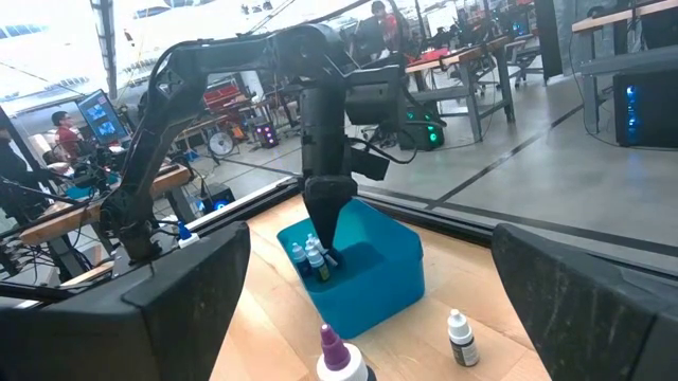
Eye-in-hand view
distance from camera to the point at (393, 178) ... 3.1 meters
farther item, the point at (211, 153) vs the point at (192, 277) ... the point at (211, 153)
the point at (626, 31) depth ... 2.6 meters
the point at (190, 175) distance from lens ... 1.9 meters
camera range to the point at (564, 83) ... 4.1 meters
